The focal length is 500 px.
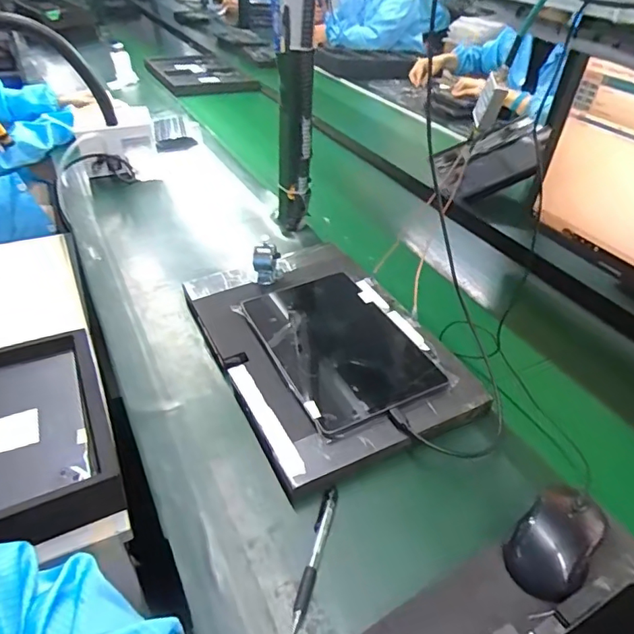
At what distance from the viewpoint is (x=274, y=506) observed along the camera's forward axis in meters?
0.50

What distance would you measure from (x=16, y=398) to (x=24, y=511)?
180 mm

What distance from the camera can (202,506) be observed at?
19.36 inches

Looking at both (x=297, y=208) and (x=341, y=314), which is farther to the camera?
(x=297, y=208)

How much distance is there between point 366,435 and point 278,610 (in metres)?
0.18

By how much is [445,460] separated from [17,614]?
1.342 feet

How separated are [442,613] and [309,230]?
2.128 feet

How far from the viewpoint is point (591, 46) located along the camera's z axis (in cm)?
41.3

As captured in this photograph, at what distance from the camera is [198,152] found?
1.17 metres

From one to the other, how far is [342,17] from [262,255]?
6.018ft

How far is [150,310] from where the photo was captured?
72.2cm

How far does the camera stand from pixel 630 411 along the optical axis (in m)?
0.78

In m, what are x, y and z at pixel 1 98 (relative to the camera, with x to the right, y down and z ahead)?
(-0.766, -0.532, 1.213)

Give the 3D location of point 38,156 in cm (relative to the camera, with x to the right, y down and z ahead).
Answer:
(-61.5, -35.4, 110.3)

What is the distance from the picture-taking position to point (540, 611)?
40.1cm

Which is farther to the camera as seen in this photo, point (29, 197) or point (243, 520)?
point (29, 197)

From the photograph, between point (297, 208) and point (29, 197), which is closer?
point (297, 208)

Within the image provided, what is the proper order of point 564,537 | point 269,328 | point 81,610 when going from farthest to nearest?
point 269,328 → point 564,537 → point 81,610

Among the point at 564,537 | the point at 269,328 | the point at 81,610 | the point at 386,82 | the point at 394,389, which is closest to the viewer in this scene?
the point at 81,610

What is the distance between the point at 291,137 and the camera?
794mm

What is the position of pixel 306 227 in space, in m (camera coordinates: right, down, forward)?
(-0.019, -0.163, 0.908)

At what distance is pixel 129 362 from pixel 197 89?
1160 mm

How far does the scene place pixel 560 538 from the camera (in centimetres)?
42.9
